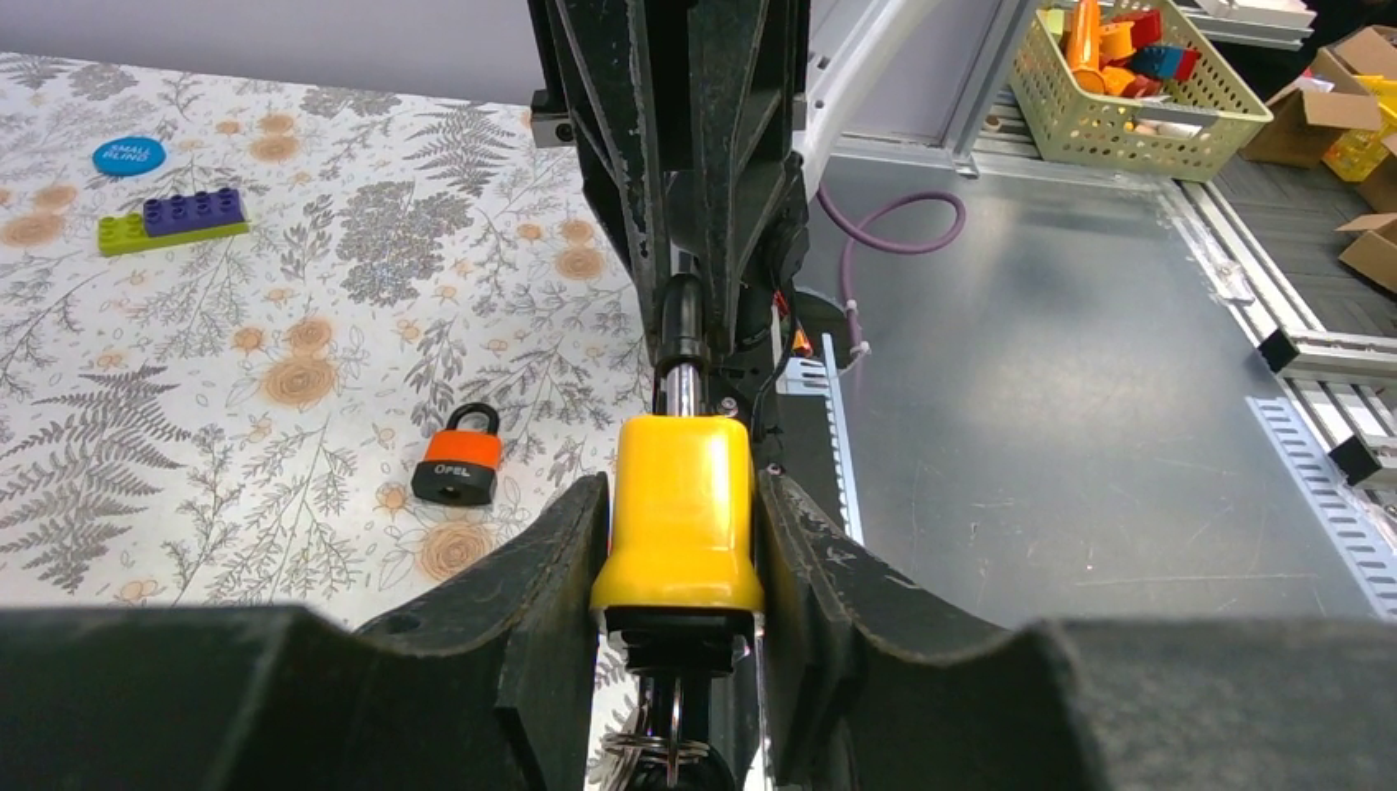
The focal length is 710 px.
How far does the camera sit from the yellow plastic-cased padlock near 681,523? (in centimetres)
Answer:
11.2
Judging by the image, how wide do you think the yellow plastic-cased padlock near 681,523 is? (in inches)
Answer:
0.9
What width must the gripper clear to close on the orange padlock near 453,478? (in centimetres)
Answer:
4.3
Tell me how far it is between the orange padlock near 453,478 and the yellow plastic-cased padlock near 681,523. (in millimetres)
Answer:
327
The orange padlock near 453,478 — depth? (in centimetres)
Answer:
40.7
